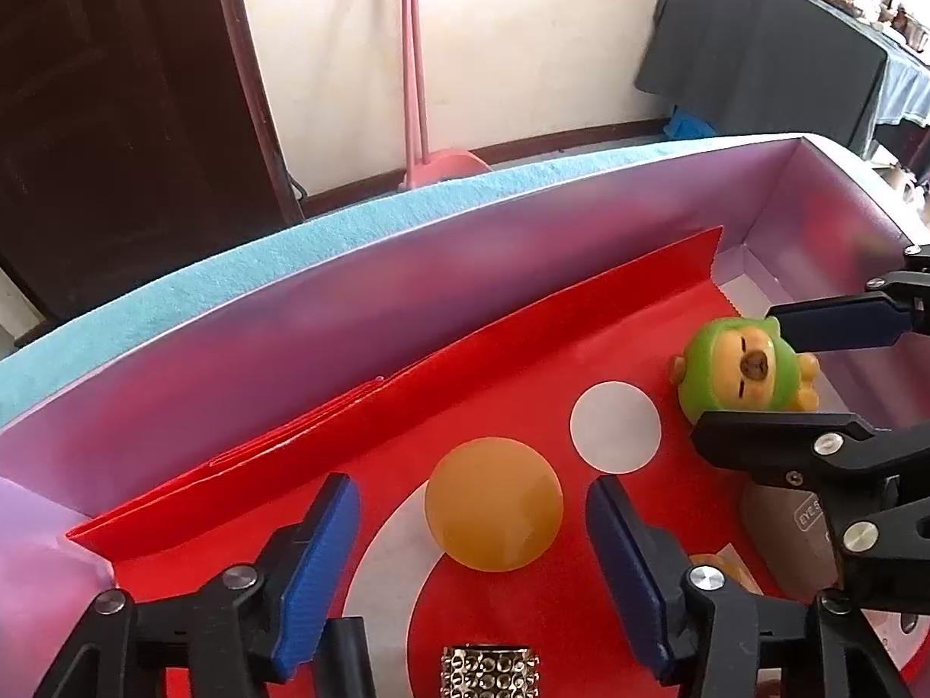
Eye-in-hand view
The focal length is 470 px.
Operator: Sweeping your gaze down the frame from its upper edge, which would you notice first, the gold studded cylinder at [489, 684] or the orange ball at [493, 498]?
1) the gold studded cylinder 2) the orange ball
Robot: 2
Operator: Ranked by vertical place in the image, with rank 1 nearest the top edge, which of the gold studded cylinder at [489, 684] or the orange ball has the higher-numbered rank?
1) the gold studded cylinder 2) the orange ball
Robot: 1
